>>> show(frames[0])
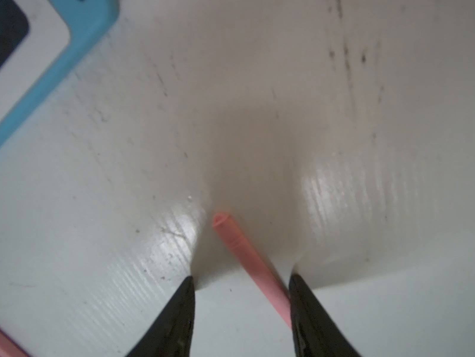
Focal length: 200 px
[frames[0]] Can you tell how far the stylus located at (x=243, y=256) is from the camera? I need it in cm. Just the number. 8.9
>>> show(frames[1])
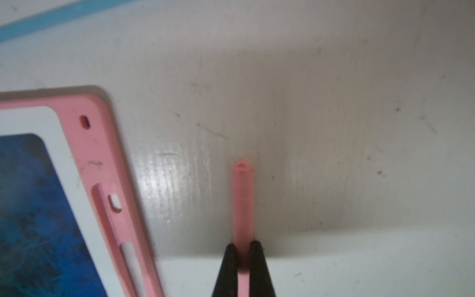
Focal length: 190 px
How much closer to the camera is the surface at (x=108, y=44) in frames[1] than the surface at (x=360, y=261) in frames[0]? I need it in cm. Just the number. 2.4
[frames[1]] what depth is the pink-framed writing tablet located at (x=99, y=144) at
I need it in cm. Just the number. 7.5
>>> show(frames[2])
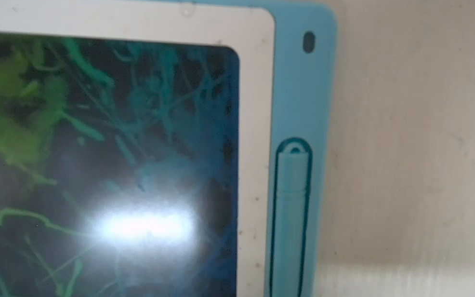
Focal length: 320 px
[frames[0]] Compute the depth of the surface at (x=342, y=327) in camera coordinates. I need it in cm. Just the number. 10.3
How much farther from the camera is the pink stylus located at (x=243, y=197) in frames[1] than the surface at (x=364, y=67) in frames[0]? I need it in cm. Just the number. 2.0
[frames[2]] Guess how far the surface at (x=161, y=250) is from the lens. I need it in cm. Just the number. 10.1
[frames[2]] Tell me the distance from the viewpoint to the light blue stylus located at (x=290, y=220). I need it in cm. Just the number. 9.7
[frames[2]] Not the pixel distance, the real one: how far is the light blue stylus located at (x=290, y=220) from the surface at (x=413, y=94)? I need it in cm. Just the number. 4.9
